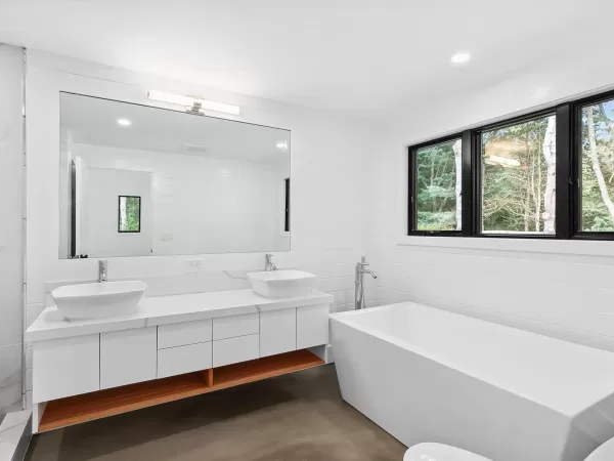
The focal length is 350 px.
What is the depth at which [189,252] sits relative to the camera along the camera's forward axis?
2.98 metres

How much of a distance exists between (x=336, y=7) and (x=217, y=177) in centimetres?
170

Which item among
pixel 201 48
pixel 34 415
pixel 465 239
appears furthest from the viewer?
pixel 465 239

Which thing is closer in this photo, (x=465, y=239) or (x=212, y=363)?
(x=212, y=363)

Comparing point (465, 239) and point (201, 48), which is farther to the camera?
point (465, 239)

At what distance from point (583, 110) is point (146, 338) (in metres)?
3.17

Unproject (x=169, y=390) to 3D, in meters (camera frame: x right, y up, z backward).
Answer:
(-0.91, -1.07, -2.41)

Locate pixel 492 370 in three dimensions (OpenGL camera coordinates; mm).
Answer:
(1291, -969, -2370)

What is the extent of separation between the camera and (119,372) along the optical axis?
7.05 feet

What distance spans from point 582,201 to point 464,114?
1162mm

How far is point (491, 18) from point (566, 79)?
2.42 ft

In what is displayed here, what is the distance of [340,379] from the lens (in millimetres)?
2729

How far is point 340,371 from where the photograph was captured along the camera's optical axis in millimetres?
2706

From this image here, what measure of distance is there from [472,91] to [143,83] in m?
2.64

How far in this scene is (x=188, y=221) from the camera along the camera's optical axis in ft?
9.81

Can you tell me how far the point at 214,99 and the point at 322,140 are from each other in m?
1.09

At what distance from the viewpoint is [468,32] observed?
6.79 ft

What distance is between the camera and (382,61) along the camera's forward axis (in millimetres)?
2501

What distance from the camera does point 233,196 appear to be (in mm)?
3185

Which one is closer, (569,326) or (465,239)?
(569,326)

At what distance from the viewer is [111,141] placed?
274 centimetres

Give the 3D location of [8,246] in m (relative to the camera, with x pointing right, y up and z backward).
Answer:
(-1.96, -0.10, -2.44)

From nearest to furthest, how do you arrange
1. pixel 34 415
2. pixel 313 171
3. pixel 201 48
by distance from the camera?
pixel 34 415
pixel 201 48
pixel 313 171
